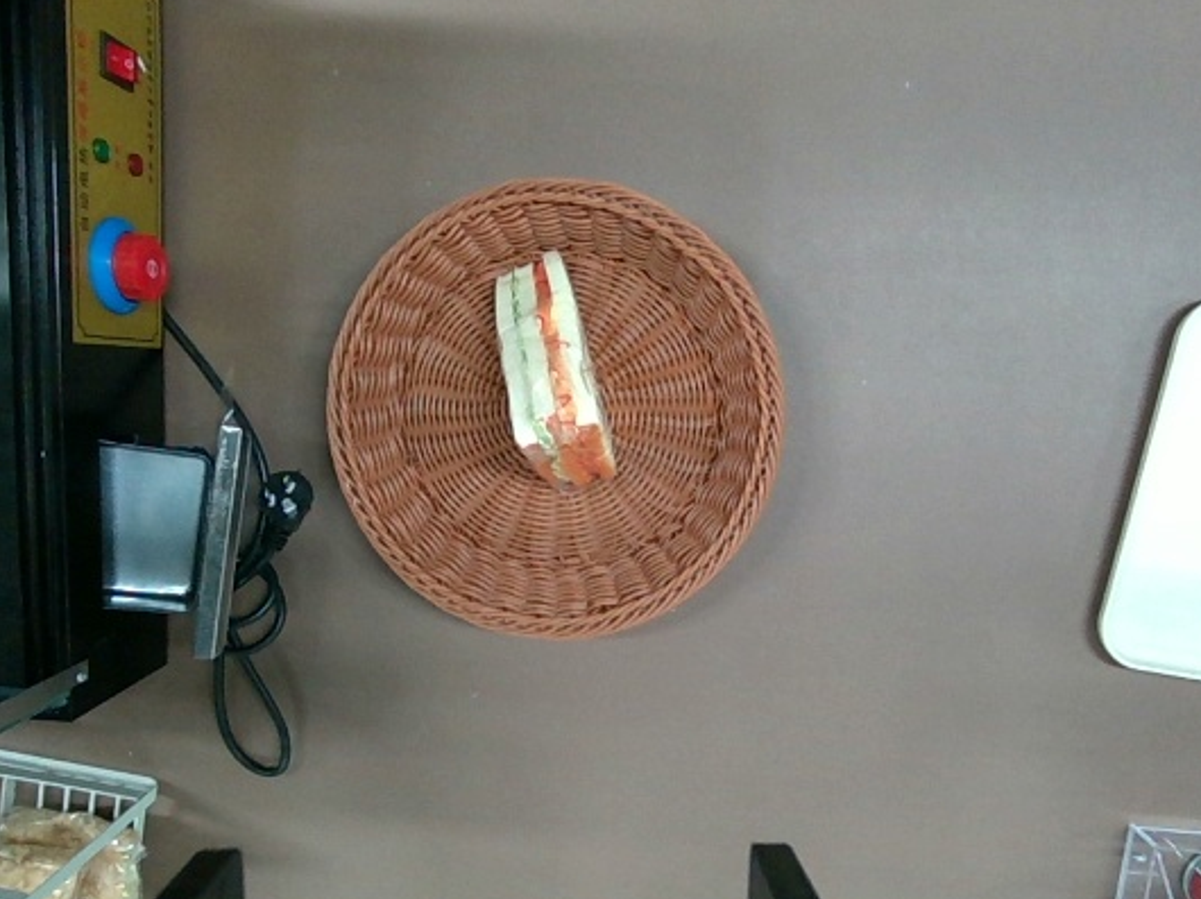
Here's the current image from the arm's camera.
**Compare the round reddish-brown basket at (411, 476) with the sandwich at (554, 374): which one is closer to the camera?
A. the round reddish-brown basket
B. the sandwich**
B. the sandwich

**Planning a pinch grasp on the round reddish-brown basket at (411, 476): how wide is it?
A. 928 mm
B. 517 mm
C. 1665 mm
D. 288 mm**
D. 288 mm

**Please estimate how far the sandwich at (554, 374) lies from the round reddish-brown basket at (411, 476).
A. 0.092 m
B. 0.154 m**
B. 0.154 m

